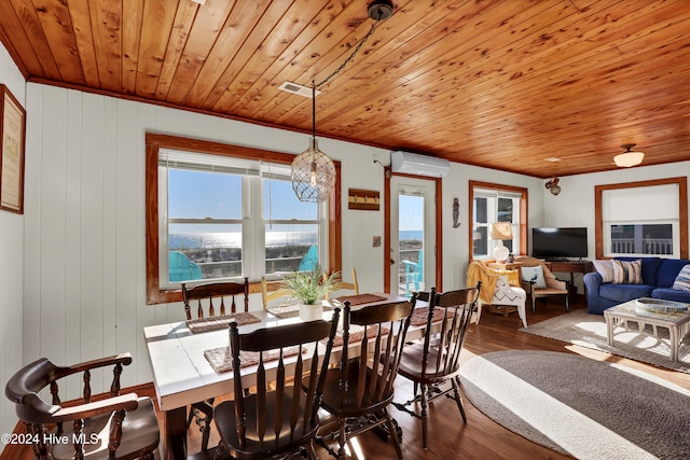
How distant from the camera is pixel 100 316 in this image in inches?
104

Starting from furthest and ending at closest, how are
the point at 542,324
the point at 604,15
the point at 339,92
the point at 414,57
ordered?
the point at 542,324, the point at 339,92, the point at 414,57, the point at 604,15

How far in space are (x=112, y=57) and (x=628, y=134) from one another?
4898mm

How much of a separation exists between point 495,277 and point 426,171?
1778 mm

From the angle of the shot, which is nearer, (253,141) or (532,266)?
(253,141)

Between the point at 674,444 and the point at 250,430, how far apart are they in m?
2.54

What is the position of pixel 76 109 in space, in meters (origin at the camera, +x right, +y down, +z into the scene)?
(-2.01, -0.90, 2.57)

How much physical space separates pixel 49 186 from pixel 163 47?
137 cm

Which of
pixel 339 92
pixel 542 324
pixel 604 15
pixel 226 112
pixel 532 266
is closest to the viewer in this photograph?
pixel 604 15

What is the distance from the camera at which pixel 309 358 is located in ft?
5.56

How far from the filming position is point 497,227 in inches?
219

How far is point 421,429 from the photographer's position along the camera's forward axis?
232 cm

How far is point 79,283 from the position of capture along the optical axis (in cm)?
257

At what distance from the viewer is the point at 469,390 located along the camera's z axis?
9.32 ft

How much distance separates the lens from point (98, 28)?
6.00ft

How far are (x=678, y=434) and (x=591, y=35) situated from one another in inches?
99.6

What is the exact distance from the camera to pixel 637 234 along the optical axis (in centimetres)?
588

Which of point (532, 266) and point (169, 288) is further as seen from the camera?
point (532, 266)

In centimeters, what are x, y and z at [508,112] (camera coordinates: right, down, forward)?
(151, -108, 317)

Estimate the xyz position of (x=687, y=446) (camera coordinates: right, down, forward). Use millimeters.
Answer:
(2073, 1312, 2082)

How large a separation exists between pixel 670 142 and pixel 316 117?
171 inches

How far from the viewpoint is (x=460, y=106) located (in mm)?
3016

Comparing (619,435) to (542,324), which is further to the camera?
(542,324)
